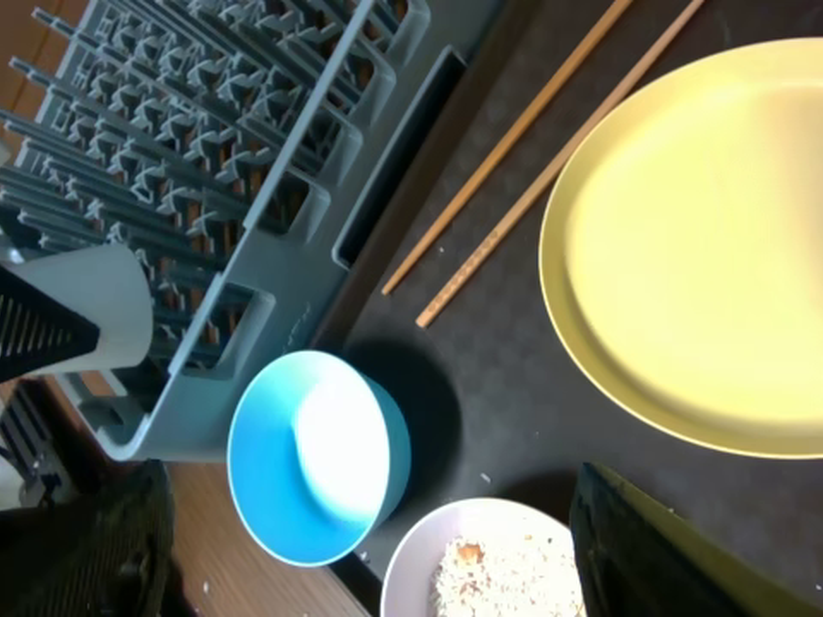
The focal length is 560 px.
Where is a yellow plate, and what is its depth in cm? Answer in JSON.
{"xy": [731, 251], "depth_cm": 26.0}
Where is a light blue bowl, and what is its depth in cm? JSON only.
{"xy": [319, 456], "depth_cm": 36.5}
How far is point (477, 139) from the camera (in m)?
0.346
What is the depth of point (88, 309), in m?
0.314
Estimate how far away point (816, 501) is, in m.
0.229
